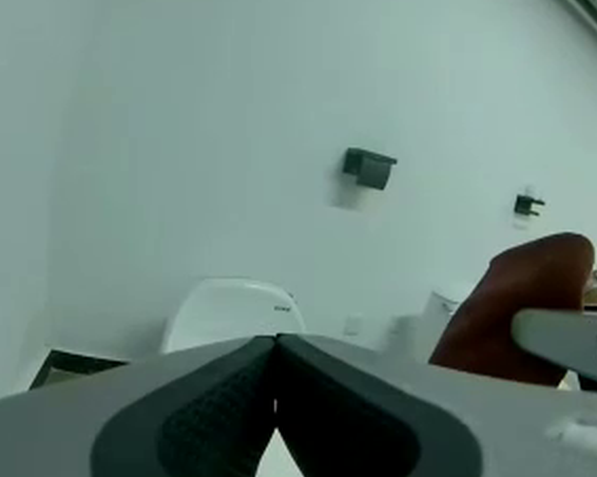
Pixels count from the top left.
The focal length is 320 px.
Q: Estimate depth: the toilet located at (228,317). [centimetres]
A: The estimated depth of the toilet located at (228,317) from the camera is 89.7 centimetres.
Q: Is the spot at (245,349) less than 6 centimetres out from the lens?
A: no
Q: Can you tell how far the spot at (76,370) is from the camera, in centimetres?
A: The spot at (76,370) lies at roughly 109.4 centimetres from the camera.
